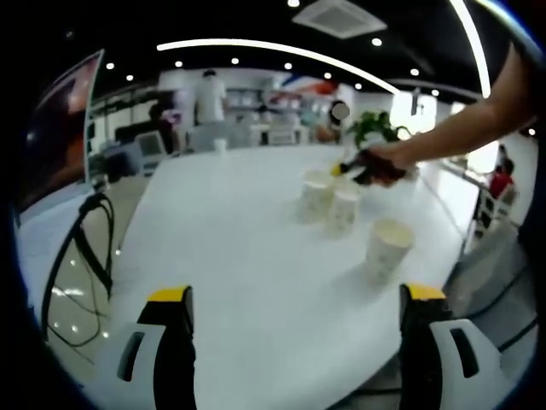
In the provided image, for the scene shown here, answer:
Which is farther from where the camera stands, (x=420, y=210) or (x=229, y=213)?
(x=420, y=210)

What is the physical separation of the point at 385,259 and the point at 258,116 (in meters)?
4.546

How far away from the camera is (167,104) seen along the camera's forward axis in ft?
6.494

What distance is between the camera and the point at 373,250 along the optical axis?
0.242m

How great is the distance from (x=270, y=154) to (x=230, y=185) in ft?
1.682

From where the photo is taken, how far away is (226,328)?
18.2 cm

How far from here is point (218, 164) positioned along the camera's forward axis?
788 millimetres

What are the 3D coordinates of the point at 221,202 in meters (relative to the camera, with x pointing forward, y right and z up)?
(0.462, -0.187, 0.019)

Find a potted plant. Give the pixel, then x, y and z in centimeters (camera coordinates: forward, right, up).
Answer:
(375, 128), at (74.9, 40.9, 39.4)

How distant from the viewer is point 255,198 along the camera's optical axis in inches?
19.67

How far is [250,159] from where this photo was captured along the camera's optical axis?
89.1cm

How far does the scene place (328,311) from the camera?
217 millimetres

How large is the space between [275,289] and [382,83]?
6.060 m

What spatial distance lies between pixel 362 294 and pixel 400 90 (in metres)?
6.256

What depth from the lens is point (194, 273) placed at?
25.2 cm

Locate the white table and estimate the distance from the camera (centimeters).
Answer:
[239,256], 29.9 centimeters

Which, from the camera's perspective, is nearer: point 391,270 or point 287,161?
point 391,270

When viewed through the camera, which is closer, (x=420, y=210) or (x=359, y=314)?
(x=359, y=314)

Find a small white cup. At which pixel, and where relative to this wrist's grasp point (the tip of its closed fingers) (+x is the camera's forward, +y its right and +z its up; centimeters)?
[220,145], offset (77.2, -38.3, 40.2)

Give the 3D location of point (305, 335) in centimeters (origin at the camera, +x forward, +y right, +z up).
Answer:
(18.5, 1.8, -15.3)
